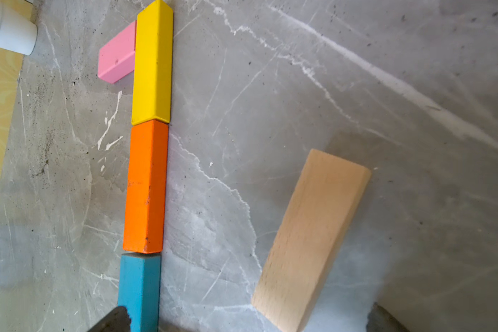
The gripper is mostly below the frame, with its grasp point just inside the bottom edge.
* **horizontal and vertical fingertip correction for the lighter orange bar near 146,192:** Left: 3 inches, then up: 0 inches
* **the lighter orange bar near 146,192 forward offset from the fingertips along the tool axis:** 4 inches
